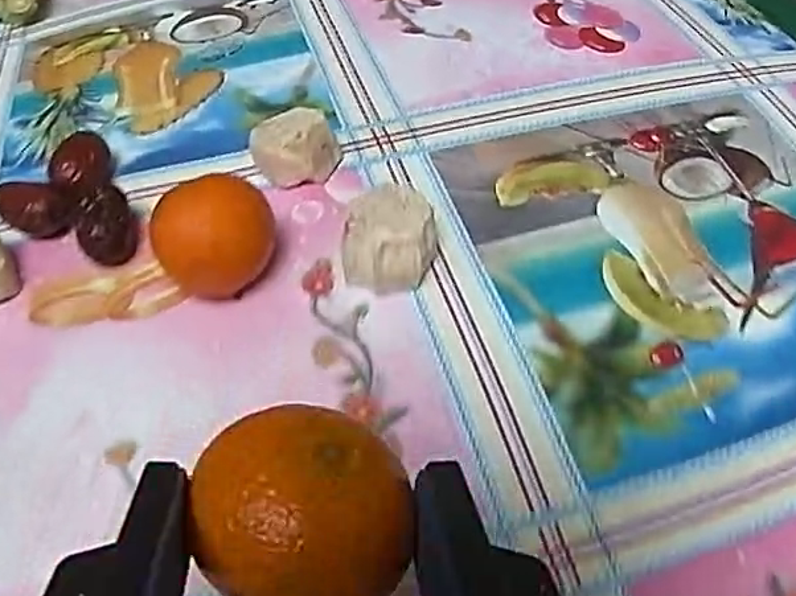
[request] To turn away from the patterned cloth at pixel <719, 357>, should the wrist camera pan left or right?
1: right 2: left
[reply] 2: left
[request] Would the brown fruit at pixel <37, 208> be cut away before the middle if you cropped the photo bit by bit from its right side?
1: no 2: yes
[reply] 1: no
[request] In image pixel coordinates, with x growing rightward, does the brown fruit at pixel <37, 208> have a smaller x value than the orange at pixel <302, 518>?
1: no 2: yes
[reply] 2: yes
